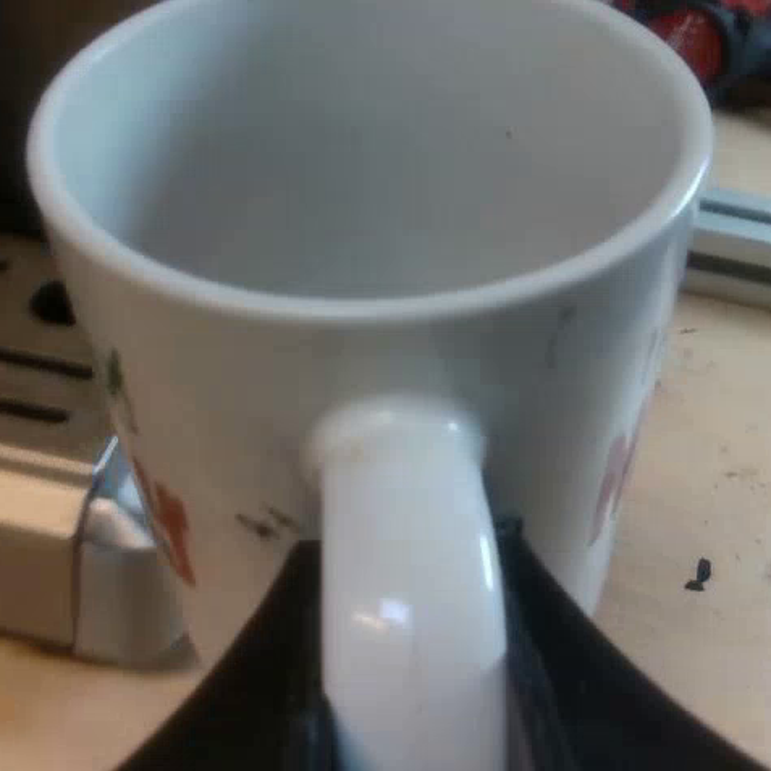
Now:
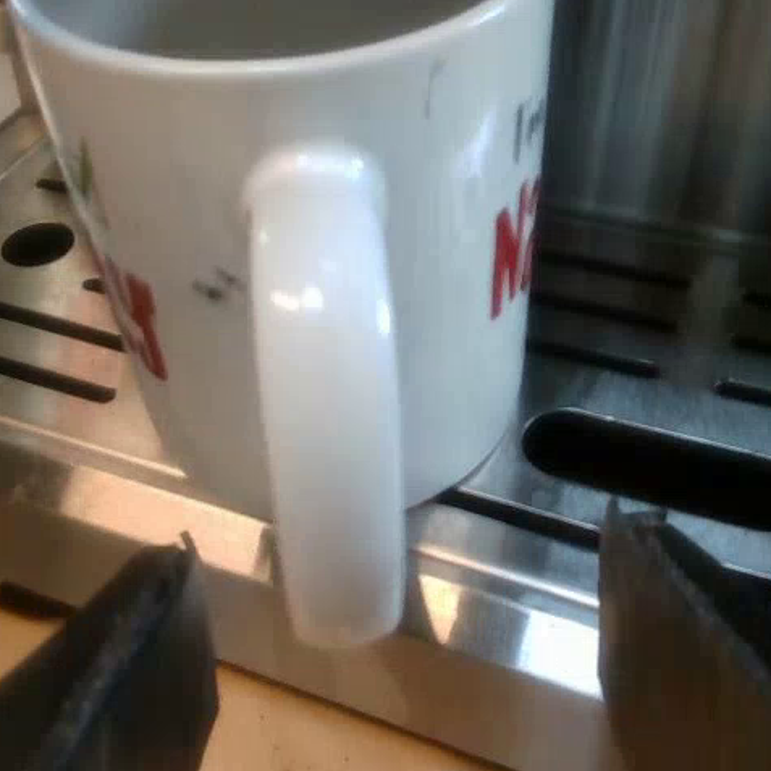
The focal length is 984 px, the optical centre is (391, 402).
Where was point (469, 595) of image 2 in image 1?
out of view
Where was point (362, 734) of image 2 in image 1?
out of view
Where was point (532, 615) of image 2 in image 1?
out of view
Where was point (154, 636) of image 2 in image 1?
on the gripper
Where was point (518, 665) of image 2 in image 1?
out of view
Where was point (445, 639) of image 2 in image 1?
out of view
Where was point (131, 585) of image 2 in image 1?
on the gripper
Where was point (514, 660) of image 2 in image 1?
out of view
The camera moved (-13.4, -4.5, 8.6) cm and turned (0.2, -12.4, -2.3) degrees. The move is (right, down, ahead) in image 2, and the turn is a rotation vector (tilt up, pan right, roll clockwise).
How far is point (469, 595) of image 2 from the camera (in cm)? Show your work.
Same point in image 1: out of view, so can't triangulate
Estimated depth ≈ 17.9 cm
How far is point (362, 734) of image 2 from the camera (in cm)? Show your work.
Same point in image 1: out of view, so can't triangulate
Estimated depth ≈ 21.3 cm
